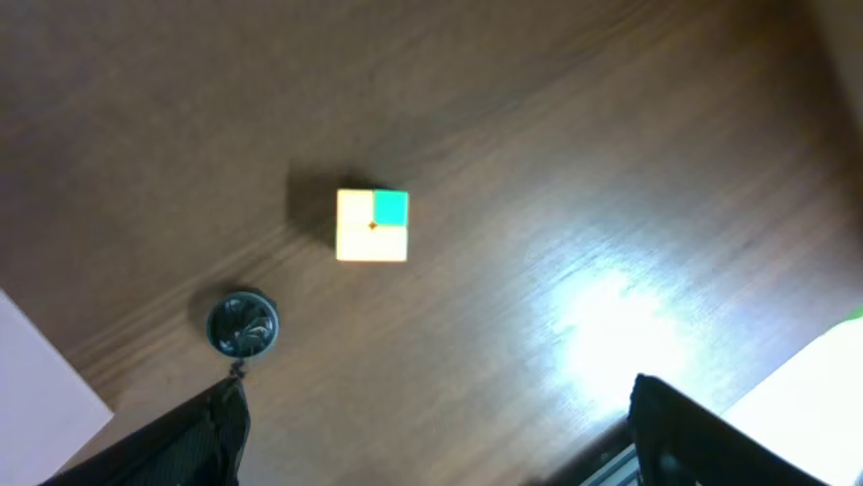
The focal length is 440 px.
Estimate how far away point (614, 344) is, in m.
0.41
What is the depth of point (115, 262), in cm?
32.6
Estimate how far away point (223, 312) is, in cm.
32.2
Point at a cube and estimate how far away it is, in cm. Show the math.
Pixel: (372, 208)
Edges: (372, 189), (372, 261)
Apparent span = 261 - 189 = 72 px
Actual span ≈ 5.0 cm
Depth = focal length * actual span / apparent span = 440 * 5.0 / 72 = 30.6 cm
